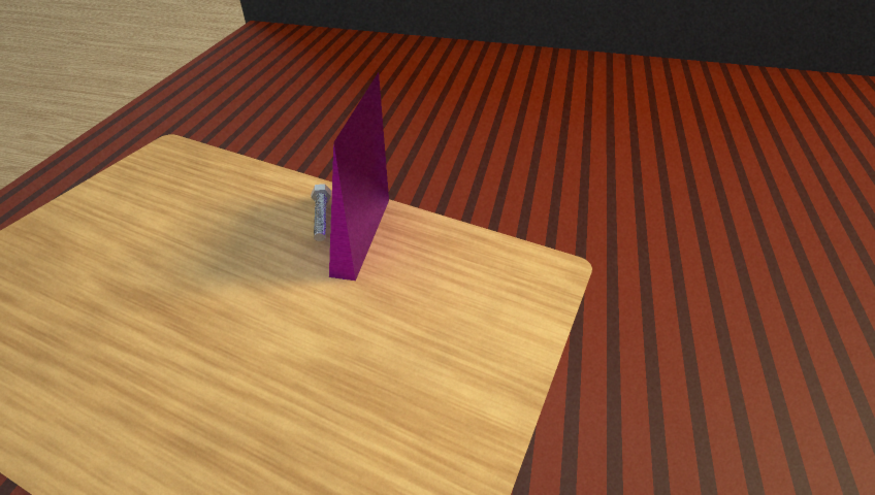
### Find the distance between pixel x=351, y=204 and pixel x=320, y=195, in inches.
5

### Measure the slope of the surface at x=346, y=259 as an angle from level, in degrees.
90

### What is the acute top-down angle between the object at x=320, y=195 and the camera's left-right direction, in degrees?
82

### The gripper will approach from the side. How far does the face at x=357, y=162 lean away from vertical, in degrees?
0

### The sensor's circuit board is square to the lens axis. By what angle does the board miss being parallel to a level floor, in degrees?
47

